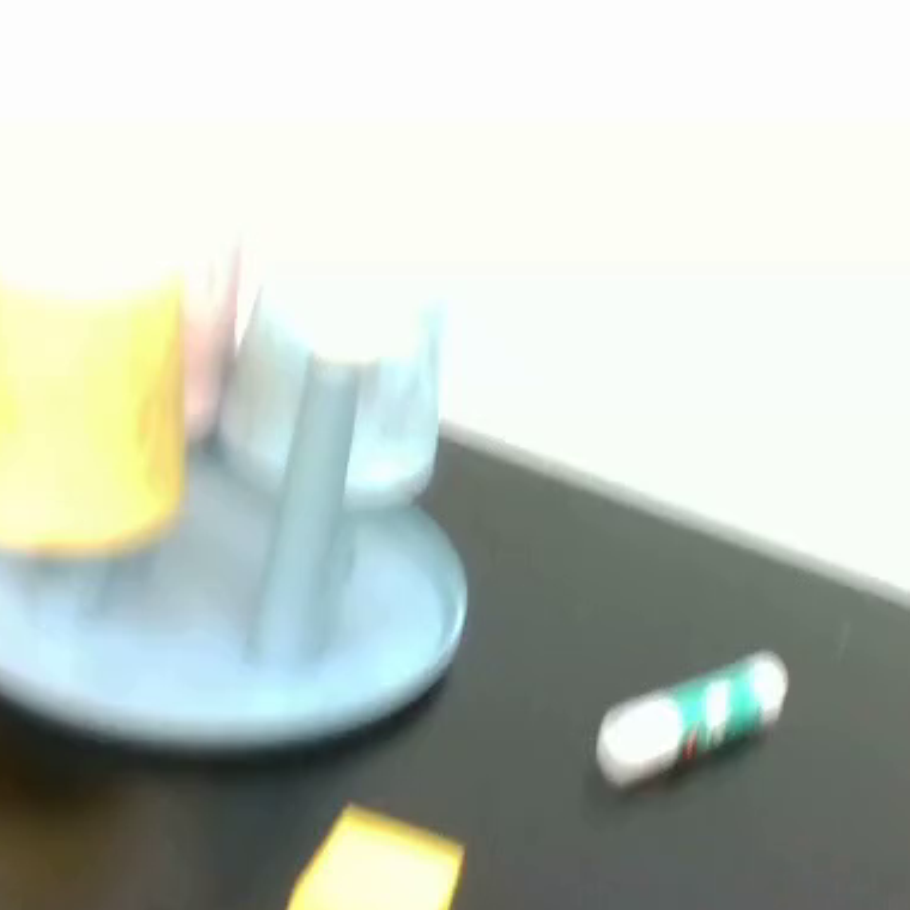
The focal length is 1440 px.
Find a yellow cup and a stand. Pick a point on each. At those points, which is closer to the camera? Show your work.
Yellow cup: pixel (49, 405), depth ≈ 38.6 cm
Stand: pixel (374, 652), depth ≈ 47.3 cm
Comparison: 38.6 < 47.3
Answer: yellow cup
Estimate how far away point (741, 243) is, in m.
0.593
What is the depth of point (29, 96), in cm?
64.2
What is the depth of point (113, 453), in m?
0.395
